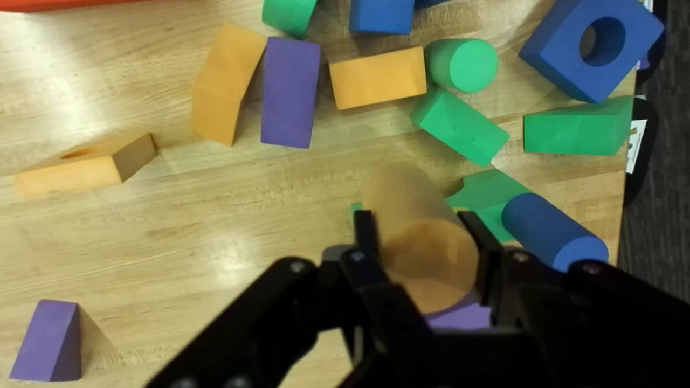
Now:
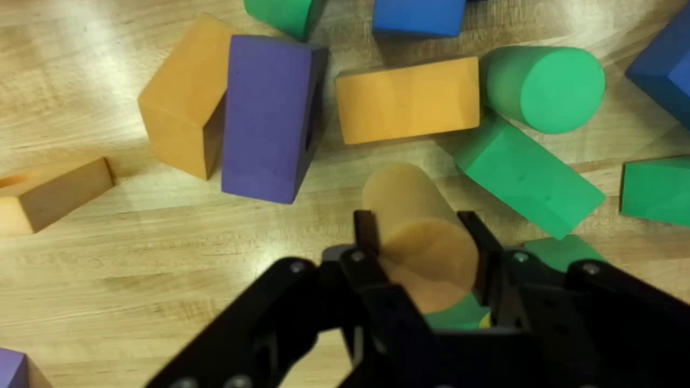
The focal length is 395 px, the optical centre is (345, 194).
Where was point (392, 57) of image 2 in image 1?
[364, 49]
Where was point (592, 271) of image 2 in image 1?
on the gripper
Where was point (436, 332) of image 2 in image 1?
on the gripper
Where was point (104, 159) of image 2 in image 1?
[150, 134]
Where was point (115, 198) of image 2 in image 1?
[158, 164]
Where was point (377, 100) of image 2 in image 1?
[358, 78]
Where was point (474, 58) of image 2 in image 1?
[420, 47]
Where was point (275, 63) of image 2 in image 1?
[297, 54]
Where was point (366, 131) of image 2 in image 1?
[352, 99]
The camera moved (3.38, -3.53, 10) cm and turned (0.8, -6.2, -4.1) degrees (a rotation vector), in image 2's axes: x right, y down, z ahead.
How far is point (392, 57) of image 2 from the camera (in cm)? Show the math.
In image 1: (364, 49)
Lens distortion: small
Corrected for the turn = (364, 49) rotated by (-0.8, 6.2, 4.1) degrees = (417, 57)
Parallax in x = 417 − 392 = 25 px
Pixels from centre = 417 − 345 = 72 px
Depth = (focal length × move right − pixels from centre × move ahead) / parallax = (395 × 3.38 − 72 × 10) / 25 = (1335.1 − 720) / 25 = 615.1 / 25 = 24.6 cm
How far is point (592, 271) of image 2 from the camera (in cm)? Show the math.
In image 1: it moves with the camera, so can't triangulate
Depth ≈ 11.6 cm
